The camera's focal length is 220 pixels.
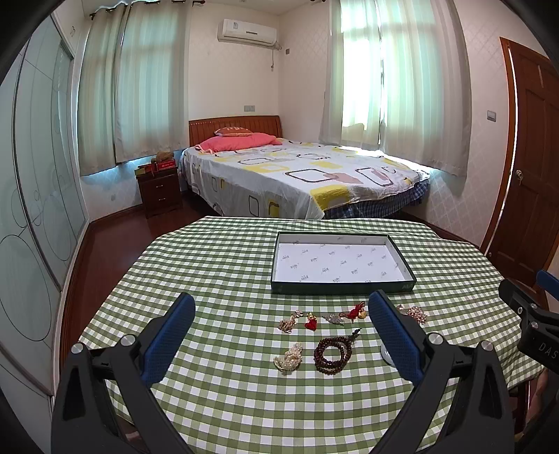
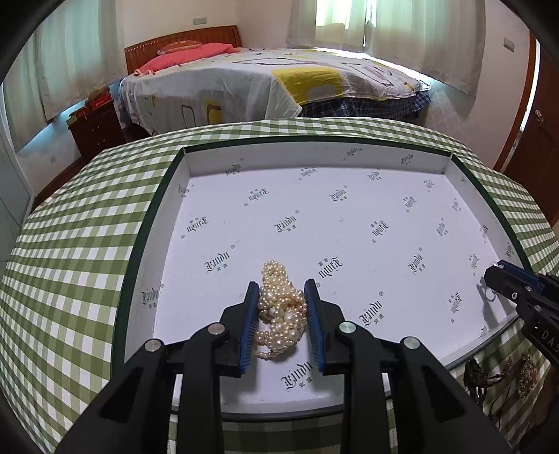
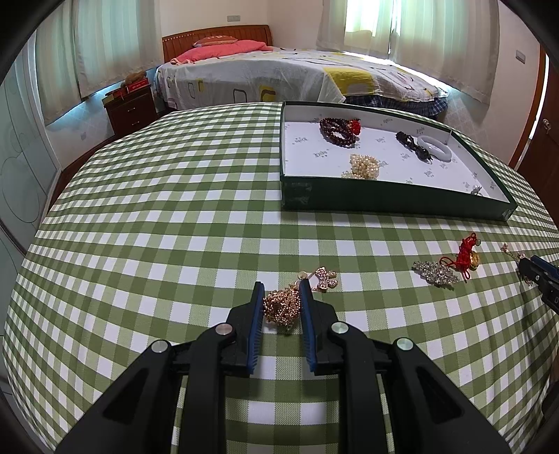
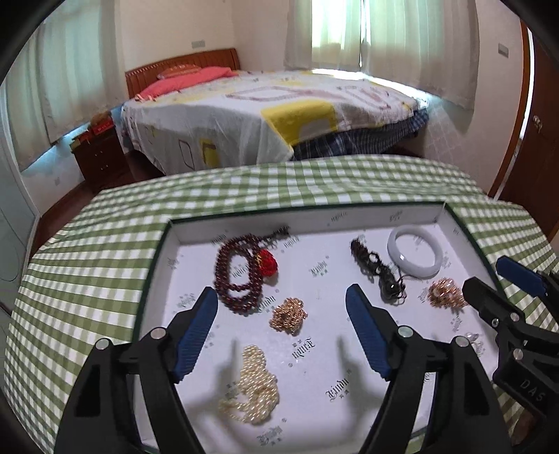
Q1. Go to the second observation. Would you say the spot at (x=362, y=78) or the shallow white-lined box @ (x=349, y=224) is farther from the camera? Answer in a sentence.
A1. Between the spot at (x=362, y=78) and the shallow white-lined box @ (x=349, y=224), the greater distance from the camera belongs to the spot at (x=362, y=78).

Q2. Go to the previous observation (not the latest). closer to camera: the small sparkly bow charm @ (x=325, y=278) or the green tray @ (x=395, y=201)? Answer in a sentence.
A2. Between the small sparkly bow charm @ (x=325, y=278) and the green tray @ (x=395, y=201), the one more in the foreground is the small sparkly bow charm.

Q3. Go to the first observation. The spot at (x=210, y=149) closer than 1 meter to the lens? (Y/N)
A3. N

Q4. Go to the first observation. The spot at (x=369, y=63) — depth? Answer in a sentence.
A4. The camera is separated from the spot at (x=369, y=63) by 1.44 meters.

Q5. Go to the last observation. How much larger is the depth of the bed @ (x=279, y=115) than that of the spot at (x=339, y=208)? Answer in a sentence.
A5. The bed @ (x=279, y=115) is more remote from the camera than the spot at (x=339, y=208) by 0.16 meters.

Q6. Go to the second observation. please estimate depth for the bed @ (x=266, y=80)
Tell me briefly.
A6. The bed @ (x=266, y=80) is at a depth of 0.34 meters.

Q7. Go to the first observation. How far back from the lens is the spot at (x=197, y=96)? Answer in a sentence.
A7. The camera is separated from the spot at (x=197, y=96) by 2.06 meters.

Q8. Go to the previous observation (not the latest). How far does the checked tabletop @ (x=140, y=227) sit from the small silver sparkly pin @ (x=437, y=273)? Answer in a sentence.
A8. As the crow flies, the small silver sparkly pin @ (x=437, y=273) to the checked tabletop @ (x=140, y=227) is 0.26 meters.

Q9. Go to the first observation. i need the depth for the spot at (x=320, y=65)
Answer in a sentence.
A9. In camera coordinates, the spot at (x=320, y=65) has a depth of 1.96 meters.

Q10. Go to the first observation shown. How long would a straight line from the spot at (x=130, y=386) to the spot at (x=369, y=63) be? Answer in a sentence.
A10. Measured point to point, the spot at (x=130, y=386) and the spot at (x=369, y=63) are 2.37 meters apart.

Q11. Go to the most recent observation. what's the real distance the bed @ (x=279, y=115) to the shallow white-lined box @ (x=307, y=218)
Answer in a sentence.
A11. The segment joining the bed @ (x=279, y=115) and the shallow white-lined box @ (x=307, y=218) has a length of 0.27 meters.

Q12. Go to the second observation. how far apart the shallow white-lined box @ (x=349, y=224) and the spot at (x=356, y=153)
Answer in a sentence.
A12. The distance separating the shallow white-lined box @ (x=349, y=224) and the spot at (x=356, y=153) is roughly 0.09 meters.

